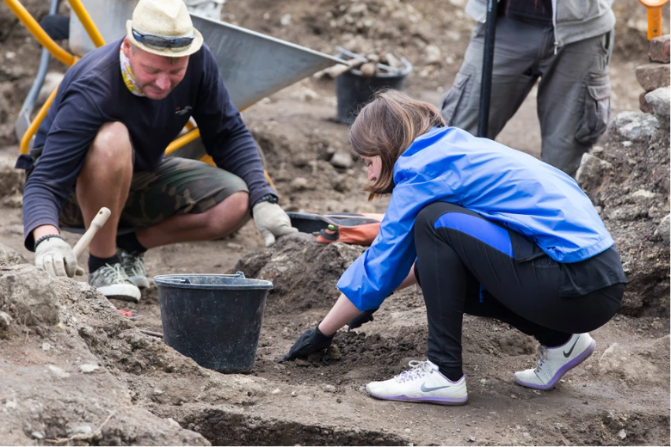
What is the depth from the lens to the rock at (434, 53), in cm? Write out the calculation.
Edge pixels: (432, 44), (432, 64)
Real size across the view ≈ 24.2 cm
Size in pixels = 64 − 44 = 20 px
Focal length ≈ 1520 px
Distance = focal length × real size ÷ size in pixels = 1520 × 24.2 ÷ 20 = 1839.2 cm
